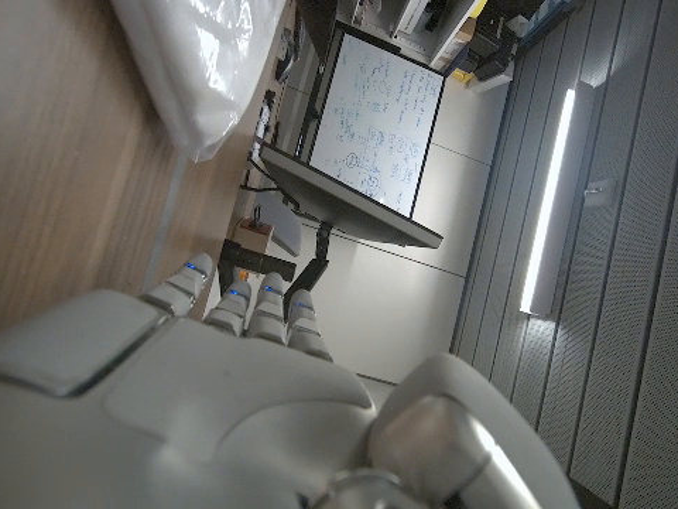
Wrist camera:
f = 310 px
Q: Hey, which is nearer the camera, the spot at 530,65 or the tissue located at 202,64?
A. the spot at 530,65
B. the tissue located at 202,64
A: B. the tissue located at 202,64
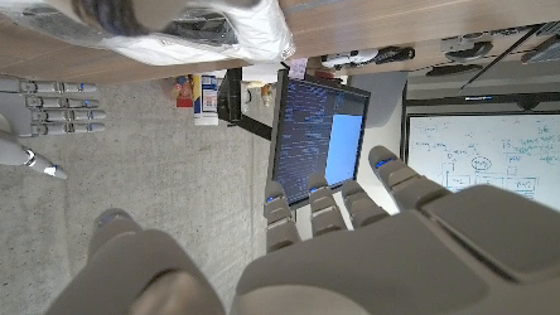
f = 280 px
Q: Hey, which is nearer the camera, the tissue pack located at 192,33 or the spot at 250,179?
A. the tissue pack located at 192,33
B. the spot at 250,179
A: A. the tissue pack located at 192,33
